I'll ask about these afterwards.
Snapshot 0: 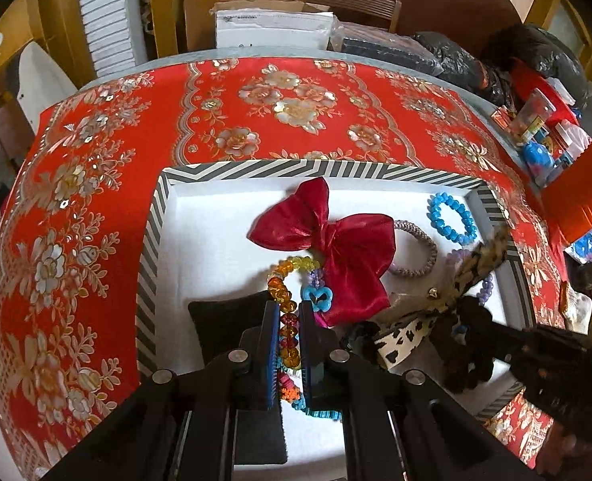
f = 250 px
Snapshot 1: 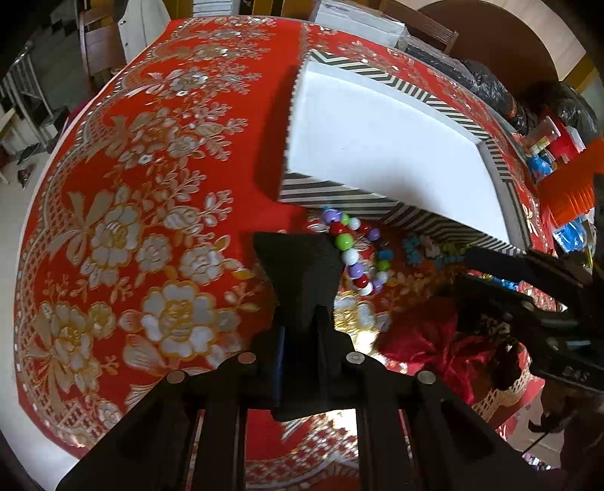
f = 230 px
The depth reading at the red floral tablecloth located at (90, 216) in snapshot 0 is 16.9 centimeters.
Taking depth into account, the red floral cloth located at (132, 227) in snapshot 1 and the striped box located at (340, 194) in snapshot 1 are 15.0 centimeters apart.
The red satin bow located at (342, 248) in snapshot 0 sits 16.7 centimeters from the camera.
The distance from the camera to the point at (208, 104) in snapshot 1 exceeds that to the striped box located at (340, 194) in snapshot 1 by 4.3 centimeters.
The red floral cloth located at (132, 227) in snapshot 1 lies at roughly 13.6 centimeters from the camera.
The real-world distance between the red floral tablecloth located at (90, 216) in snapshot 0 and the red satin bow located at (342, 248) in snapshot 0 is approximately 22.4 centimeters.
